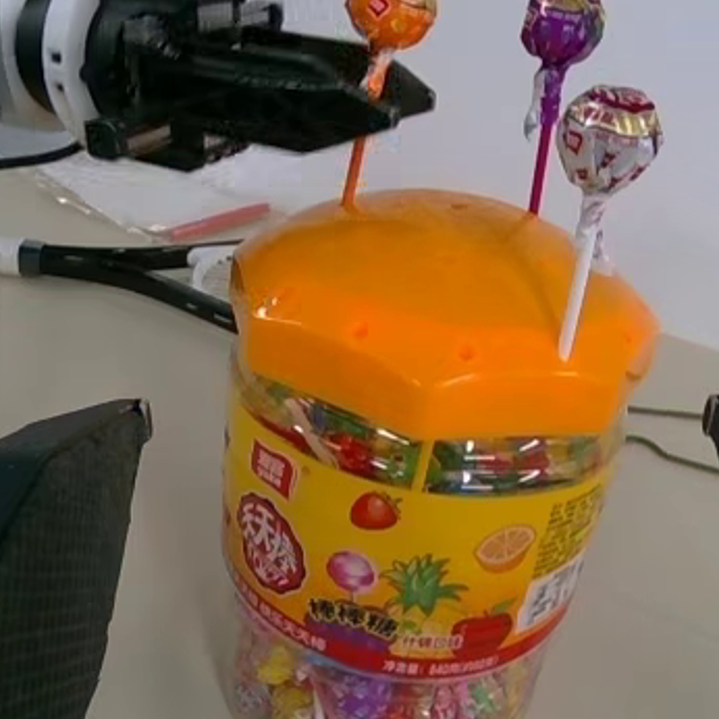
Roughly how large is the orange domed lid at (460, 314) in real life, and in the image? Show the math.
Physical size ≈ 12.2 cm
Edge pixels: (237, 314), (651, 314)
Size in pixels = 651 - 237 = 414 px
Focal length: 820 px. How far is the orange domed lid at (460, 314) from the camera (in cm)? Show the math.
Distance = focal length * physical size / size in pixels = 820 * 12.2 / 414 = 24.2 cm
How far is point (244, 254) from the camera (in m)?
0.266
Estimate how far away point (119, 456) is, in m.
0.092
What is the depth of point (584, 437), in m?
0.237
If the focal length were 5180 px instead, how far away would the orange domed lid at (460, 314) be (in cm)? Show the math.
Distance = focal length * physical size / size in pixels = 5180 * 12.2 / 414 = 152.6 cm
